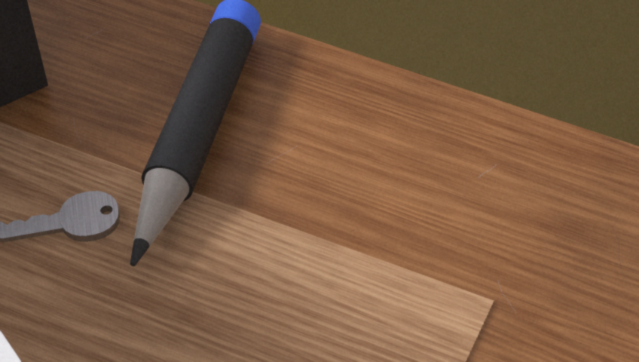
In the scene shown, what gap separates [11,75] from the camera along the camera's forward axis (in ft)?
1.32

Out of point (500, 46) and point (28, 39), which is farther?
point (500, 46)

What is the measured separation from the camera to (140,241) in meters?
0.35

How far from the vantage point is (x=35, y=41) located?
1.311ft

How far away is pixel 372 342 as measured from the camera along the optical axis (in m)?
0.34

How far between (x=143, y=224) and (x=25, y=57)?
8.7 centimetres

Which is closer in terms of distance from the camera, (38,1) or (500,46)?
(38,1)

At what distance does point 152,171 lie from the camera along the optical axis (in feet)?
1.20

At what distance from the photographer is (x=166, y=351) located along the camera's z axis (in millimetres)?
339

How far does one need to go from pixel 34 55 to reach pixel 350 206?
0.408 ft

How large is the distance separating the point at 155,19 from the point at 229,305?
0.462 feet

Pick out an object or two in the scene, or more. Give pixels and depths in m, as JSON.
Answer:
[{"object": "key", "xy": [70, 219], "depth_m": 0.369}]

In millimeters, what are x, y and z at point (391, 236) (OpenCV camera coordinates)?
(23, 18, 368)

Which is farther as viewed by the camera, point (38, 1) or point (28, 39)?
point (38, 1)

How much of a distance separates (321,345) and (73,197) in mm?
98

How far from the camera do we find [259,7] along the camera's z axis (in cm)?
145.1

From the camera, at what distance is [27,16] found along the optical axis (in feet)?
1.28

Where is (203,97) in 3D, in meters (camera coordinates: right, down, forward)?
(-0.039, -0.028, 0.387)
